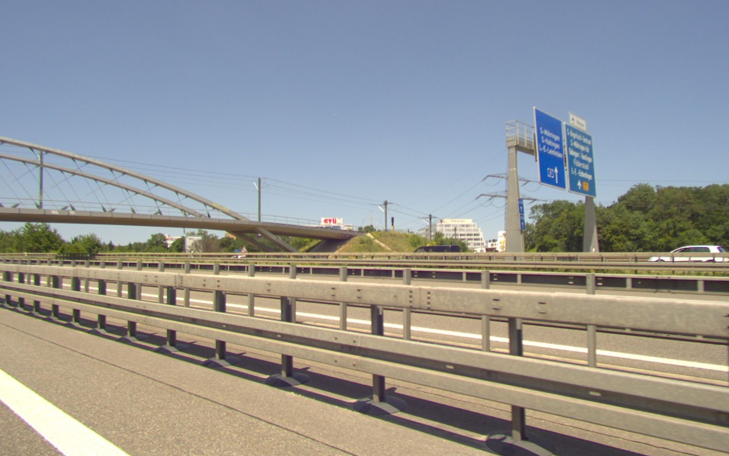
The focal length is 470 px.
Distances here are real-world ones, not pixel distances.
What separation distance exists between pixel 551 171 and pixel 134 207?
49.7 m

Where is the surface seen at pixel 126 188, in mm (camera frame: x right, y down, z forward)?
(-34198, -5469, 67764)

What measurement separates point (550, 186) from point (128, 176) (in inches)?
1995

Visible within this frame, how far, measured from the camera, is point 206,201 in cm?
6546

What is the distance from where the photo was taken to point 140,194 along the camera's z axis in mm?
69139

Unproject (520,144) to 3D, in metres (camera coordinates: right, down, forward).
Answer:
(9.35, -4.88, 28.65)

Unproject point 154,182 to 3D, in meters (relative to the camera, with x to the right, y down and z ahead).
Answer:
(-27.28, -5.67, 61.31)

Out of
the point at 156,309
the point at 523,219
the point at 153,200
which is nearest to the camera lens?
the point at 156,309

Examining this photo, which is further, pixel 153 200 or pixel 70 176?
pixel 153 200

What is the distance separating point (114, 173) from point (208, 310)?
5465cm

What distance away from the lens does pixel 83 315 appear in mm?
10991

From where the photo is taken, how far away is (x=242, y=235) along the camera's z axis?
256 ft

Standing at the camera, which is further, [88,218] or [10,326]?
[88,218]

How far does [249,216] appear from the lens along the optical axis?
226 ft

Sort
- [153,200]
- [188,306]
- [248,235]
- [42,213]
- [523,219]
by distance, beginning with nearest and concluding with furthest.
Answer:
[188,306]
[523,219]
[42,213]
[153,200]
[248,235]

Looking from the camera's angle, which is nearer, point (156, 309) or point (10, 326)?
point (10, 326)

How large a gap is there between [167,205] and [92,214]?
15806mm

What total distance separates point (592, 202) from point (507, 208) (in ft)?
41.6

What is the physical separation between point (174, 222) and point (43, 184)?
611 inches

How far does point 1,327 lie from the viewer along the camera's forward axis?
919 cm

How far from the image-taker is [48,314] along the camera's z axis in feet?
36.7

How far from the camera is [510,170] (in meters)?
28.6

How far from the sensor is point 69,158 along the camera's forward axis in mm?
55355
